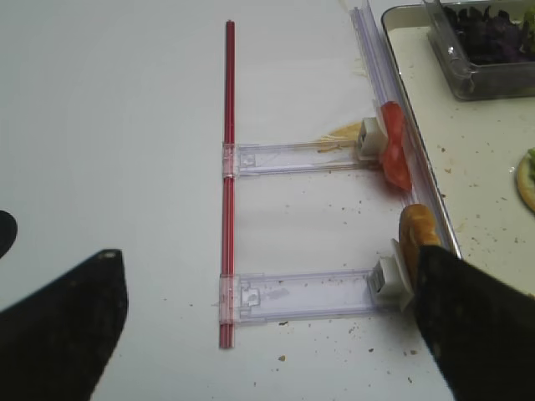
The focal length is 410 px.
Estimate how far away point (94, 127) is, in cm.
44.3
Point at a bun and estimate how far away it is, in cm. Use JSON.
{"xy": [416, 219], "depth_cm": 27.0}
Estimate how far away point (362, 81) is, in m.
0.465
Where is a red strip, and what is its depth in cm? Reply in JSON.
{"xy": [227, 244], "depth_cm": 36.0}
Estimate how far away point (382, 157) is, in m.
0.368
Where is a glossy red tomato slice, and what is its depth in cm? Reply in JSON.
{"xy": [394, 163], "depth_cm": 35.0}
